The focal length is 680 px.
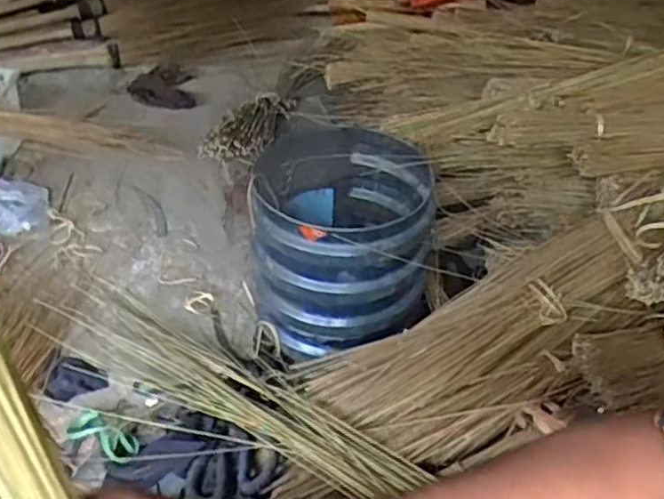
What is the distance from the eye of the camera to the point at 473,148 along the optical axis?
0.98 m

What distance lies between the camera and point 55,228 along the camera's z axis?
124.1 centimetres

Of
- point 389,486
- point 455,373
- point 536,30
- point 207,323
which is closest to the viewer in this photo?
point 389,486

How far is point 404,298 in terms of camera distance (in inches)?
37.82

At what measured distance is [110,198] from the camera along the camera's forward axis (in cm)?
131.3

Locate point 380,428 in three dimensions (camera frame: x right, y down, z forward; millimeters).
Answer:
(59, 214, 823)

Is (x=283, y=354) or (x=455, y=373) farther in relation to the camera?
(x=283, y=354)

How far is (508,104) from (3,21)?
1467 millimetres

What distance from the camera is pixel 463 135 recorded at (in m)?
1.00

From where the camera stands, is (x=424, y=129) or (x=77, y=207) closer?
(x=424, y=129)

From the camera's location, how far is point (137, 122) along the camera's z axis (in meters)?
1.64

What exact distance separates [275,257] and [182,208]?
1.521 ft

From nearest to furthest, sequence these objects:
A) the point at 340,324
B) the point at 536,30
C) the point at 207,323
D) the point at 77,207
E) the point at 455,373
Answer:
the point at 455,373, the point at 340,324, the point at 207,323, the point at 536,30, the point at 77,207

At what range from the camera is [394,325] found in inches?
38.66

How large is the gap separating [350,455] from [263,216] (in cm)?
31.2

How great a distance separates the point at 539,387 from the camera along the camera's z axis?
2.595 ft

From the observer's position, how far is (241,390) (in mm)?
924

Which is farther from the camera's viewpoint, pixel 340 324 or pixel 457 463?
pixel 340 324

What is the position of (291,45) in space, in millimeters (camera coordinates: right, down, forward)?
(-107, -536, 1789)

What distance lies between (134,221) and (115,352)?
1.057ft

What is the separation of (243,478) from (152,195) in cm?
67.6

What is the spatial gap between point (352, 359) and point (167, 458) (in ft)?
0.88

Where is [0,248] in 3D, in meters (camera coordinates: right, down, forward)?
(-0.572, -0.002, 1.186)
